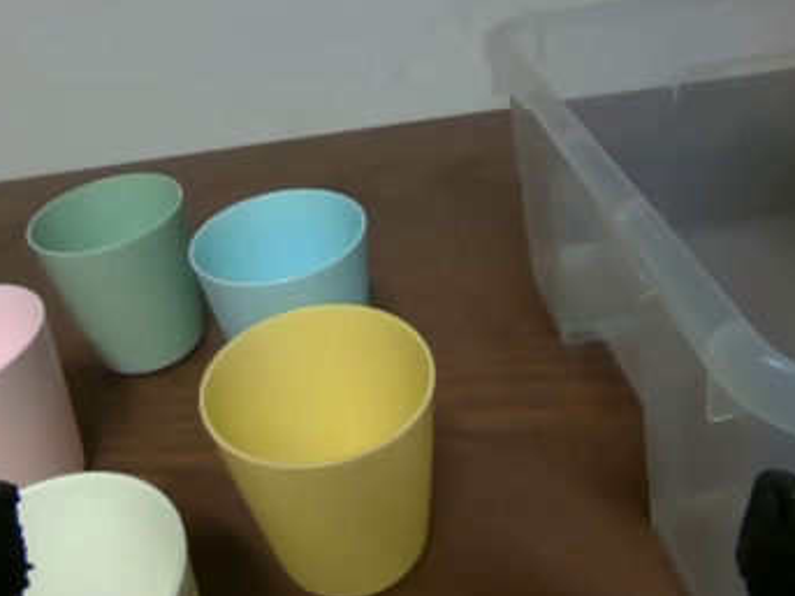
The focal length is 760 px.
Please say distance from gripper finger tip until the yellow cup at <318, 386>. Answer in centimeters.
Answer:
19.1 centimeters
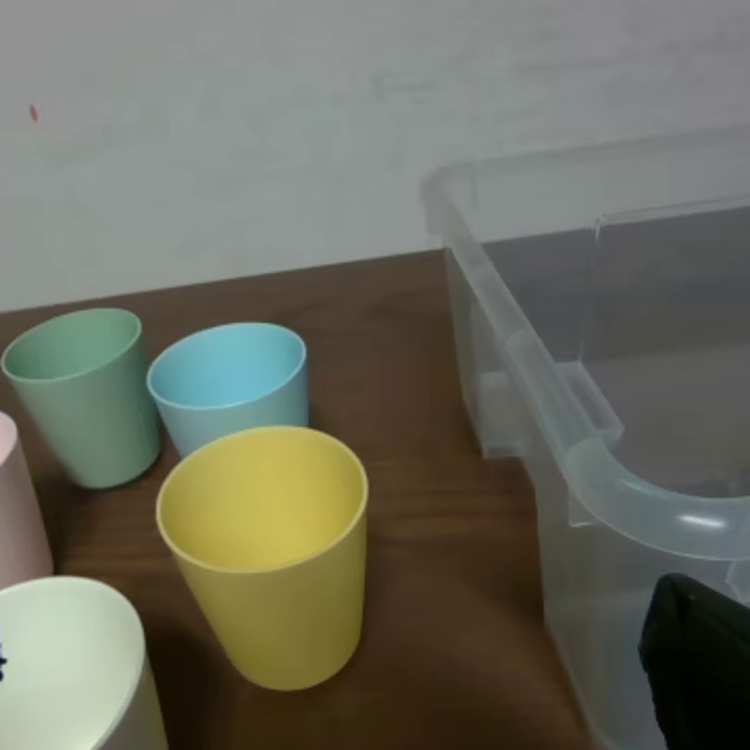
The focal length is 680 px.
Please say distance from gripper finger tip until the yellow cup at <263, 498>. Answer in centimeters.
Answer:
19.1 centimeters
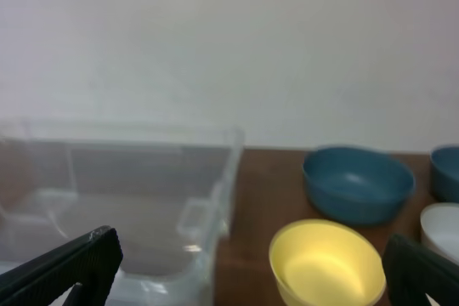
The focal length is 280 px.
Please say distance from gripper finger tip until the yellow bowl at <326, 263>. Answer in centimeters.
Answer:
28.4 centimeters
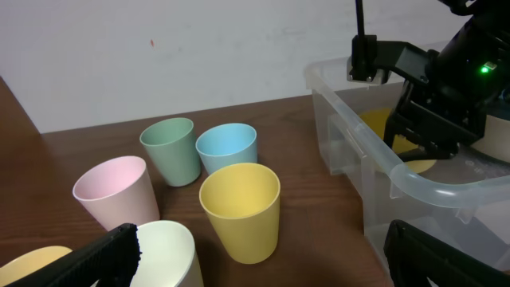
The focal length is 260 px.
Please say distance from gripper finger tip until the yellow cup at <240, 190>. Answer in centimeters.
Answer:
19.1 centimeters
